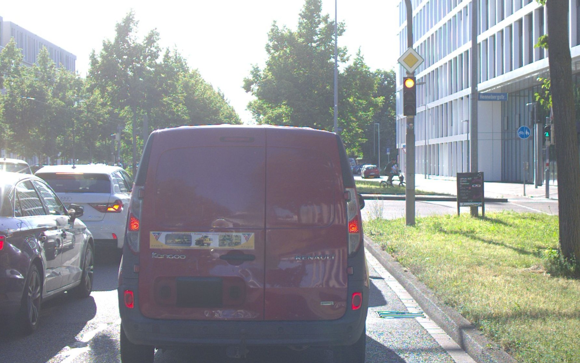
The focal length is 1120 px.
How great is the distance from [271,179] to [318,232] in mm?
477

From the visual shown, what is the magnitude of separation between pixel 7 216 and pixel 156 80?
58.6m

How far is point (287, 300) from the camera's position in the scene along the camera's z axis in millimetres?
7476

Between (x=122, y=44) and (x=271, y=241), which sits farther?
(x=122, y=44)

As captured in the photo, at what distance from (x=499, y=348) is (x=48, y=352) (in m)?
3.53

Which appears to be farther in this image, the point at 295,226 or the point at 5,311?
the point at 5,311

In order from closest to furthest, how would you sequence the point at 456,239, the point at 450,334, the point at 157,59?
the point at 450,334 → the point at 456,239 → the point at 157,59

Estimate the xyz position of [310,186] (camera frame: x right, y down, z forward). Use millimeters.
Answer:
(138, 31, 7505)

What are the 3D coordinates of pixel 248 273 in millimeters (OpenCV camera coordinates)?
(-279, 612, 7498)

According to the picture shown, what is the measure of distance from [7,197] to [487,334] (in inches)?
168

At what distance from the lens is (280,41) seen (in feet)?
228

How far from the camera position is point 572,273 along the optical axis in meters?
13.5

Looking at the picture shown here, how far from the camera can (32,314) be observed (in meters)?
9.51

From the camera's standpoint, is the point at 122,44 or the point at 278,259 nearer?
the point at 278,259

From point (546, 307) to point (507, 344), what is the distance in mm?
1950

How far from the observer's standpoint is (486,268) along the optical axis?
1457cm

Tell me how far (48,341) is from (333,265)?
3093 mm

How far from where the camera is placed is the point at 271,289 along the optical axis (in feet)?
24.6

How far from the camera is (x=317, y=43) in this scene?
67.7 meters

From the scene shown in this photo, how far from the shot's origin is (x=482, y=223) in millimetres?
24550

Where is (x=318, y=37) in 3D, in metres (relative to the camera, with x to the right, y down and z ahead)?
(1.73, -8.68, 67.72)

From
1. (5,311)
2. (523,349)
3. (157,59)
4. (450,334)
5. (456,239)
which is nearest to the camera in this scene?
(523,349)

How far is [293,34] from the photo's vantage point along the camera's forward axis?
222ft
